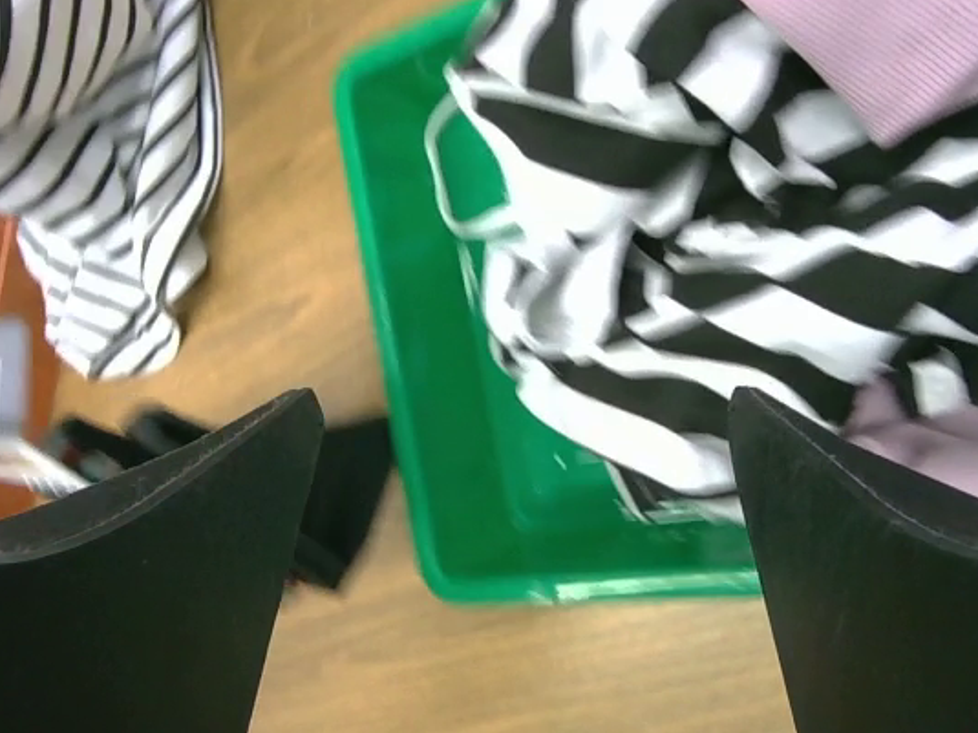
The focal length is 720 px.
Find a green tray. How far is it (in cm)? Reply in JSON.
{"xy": [518, 520], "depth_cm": 34.6}
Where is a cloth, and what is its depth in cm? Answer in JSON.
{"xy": [88, 57], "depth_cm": 38.2}
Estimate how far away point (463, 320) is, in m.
0.35
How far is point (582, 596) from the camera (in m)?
0.27
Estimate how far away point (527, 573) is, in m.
0.29
